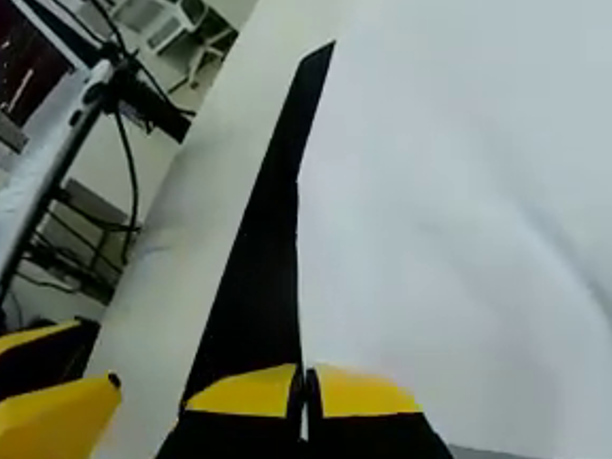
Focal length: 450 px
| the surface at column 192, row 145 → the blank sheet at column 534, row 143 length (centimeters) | 38.0 |
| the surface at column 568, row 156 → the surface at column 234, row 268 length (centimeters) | 20.8 |
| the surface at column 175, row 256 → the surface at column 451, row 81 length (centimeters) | 25.2 |
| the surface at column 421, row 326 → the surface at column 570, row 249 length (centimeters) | 6.5 |
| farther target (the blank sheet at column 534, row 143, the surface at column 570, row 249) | blank sheet at column 534, row 143 |
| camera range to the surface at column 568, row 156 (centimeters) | 15.7 |
